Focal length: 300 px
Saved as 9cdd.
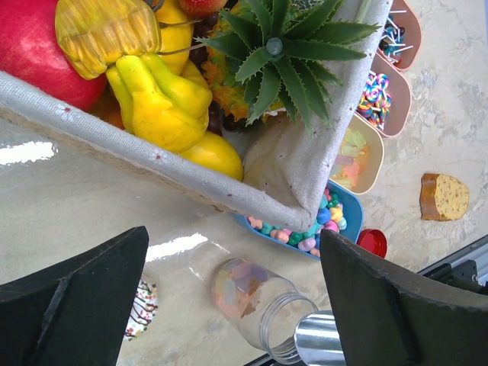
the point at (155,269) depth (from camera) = 33.8 cm
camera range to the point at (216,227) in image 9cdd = 36.9 cm
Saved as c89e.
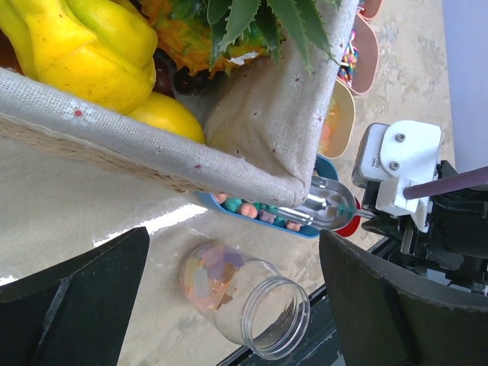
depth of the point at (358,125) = 47.5 cm
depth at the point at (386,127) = 19.4 cm
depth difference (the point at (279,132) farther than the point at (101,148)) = 4.7 cm
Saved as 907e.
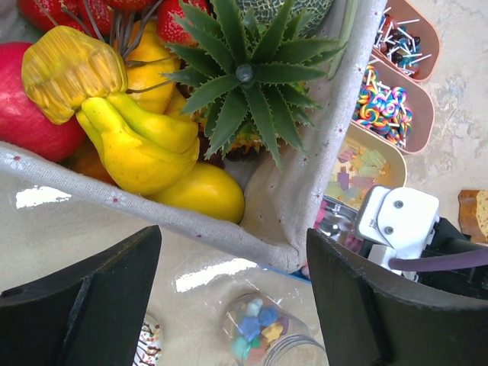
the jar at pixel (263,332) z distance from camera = 26.9 cm
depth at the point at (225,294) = 34.8 cm
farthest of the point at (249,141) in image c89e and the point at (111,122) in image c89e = the point at (249,141) in image c89e
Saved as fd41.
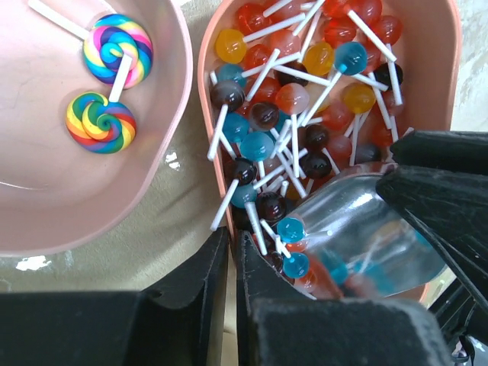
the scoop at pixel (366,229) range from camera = 13.2 cm
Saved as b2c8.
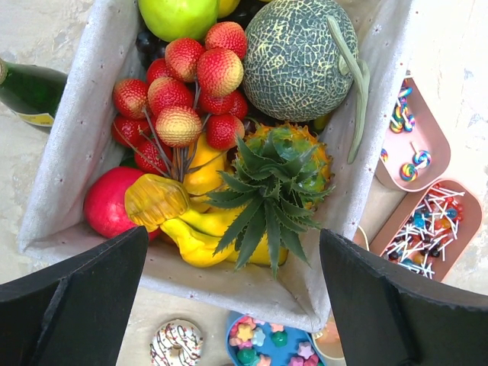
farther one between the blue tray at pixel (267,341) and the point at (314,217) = the blue tray at pixel (267,341)
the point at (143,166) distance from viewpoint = 29.5 cm
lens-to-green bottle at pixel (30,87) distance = 25.5 cm
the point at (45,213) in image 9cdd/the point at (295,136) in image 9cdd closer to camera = the point at (295,136) in image 9cdd
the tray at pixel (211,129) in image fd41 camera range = 12.2 cm
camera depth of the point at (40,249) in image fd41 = 9.5 cm
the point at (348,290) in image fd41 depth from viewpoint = 14.1 cm
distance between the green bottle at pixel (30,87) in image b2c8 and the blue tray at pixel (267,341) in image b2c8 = 40.9 cm
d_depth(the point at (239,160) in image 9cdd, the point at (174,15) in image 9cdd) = 9.4 cm
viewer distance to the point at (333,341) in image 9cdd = 26.8 cm
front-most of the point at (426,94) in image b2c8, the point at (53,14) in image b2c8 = the point at (53,14) in image b2c8
